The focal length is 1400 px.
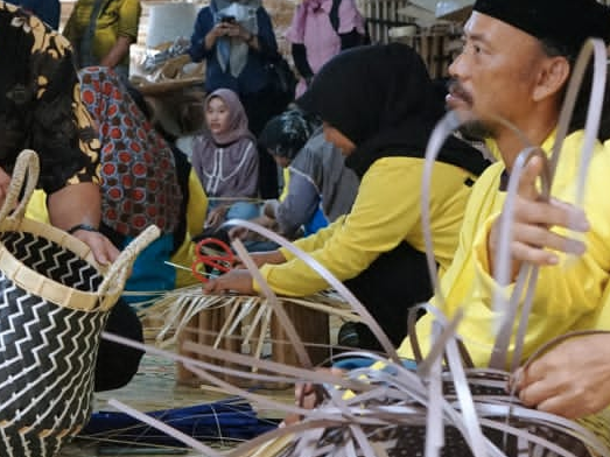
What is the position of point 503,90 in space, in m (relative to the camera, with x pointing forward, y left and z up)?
(2.28, -0.31, 0.22)

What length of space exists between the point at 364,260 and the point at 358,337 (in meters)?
0.55

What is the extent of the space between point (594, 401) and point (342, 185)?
11.3 ft

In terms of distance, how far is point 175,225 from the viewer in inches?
173

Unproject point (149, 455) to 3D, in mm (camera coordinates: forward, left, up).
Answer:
(2706, 301, -442)

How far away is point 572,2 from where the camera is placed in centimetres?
229

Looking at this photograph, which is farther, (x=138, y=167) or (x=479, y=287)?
(x=138, y=167)

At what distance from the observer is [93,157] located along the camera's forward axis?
2.57 metres

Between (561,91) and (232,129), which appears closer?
(561,91)

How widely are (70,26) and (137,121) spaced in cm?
324

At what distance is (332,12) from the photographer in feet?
24.4

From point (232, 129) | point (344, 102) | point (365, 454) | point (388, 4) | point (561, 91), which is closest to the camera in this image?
point (365, 454)

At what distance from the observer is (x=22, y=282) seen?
7.01 feet

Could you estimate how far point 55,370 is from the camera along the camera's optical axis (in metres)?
2.18

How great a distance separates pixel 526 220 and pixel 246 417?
161 centimetres

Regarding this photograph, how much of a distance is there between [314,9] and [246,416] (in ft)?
15.9

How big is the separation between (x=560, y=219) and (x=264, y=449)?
16.6 inches

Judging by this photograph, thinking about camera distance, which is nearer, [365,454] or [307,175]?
[365,454]

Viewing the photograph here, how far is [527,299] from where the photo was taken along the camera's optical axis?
1.30 metres

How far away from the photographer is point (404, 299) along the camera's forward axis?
3.31 m

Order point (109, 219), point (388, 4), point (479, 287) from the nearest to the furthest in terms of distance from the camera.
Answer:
1. point (479, 287)
2. point (109, 219)
3. point (388, 4)

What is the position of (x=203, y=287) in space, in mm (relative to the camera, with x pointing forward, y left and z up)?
(3578, 259, -151)

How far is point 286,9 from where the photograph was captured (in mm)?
9768
